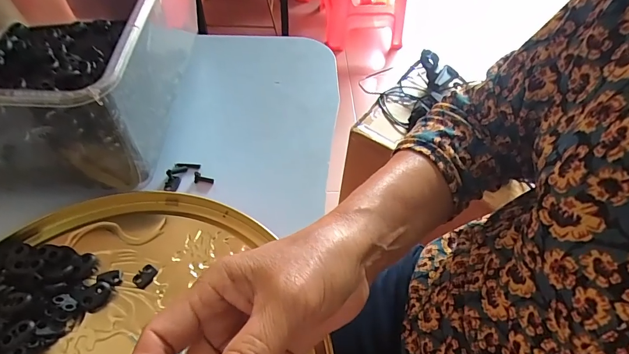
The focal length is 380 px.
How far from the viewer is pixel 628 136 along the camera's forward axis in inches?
7.00

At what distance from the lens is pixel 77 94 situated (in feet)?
0.715

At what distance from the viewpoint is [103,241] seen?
0.316m

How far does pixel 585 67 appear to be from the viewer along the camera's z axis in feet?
0.713

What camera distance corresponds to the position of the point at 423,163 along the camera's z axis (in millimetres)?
292

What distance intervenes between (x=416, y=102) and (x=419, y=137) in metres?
0.501

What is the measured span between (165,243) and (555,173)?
0.287m

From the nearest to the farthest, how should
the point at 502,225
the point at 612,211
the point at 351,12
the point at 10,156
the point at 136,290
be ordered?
the point at 612,211, the point at 136,290, the point at 502,225, the point at 10,156, the point at 351,12

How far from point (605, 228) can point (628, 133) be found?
0.157ft

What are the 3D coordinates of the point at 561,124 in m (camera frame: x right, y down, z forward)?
(0.150, -0.032, 0.227)

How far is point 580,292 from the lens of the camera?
0.198 m

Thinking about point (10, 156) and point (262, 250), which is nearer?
point (262, 250)

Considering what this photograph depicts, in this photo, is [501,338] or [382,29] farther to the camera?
[382,29]

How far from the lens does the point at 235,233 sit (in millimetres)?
328

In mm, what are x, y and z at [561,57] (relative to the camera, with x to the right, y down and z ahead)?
(162, -78, 245)

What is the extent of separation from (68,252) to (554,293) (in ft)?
1.135

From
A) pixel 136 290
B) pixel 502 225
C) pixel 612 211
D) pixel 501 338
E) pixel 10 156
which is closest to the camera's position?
pixel 612 211

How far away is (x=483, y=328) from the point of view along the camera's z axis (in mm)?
277

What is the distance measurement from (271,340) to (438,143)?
209mm

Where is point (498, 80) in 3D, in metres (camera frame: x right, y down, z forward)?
(0.150, -0.078, 0.305)

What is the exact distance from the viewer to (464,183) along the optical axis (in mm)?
311

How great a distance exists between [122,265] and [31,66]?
0.247 m

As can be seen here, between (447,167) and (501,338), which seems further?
(447,167)
